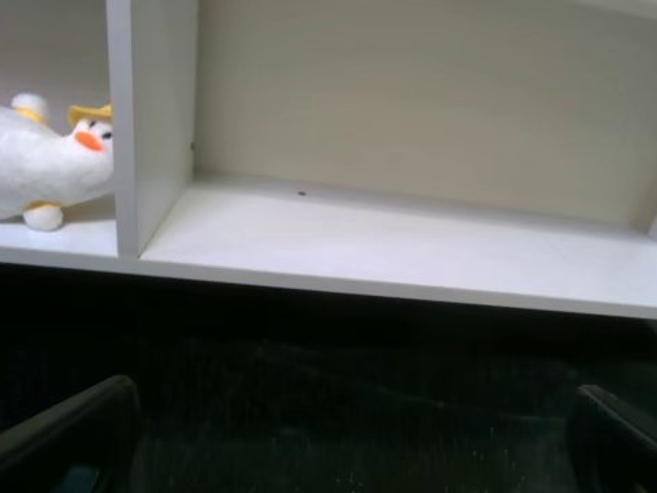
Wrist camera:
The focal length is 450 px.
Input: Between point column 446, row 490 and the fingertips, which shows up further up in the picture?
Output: the fingertips
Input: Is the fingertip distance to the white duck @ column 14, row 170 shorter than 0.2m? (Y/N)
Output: N
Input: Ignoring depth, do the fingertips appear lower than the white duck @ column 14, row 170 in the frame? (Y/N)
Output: Y
